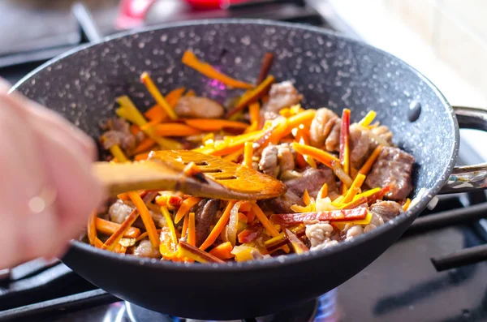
Can you tell how far the meat piece at [312, 182] is from the camera (millimetres)? Number only.
603
From where this photo was taken, how far away is the wooden spatula (millimetres)? Number only.
484
Of the pan rim and point [308, 62], which lies nearer to the camera?
pan rim
Which is closer to where the photo was taken from, point [28, 208] or point [48, 84]?
point [28, 208]
What's the range from the camera to point [420, 167] (millimetres)? Number only.
604
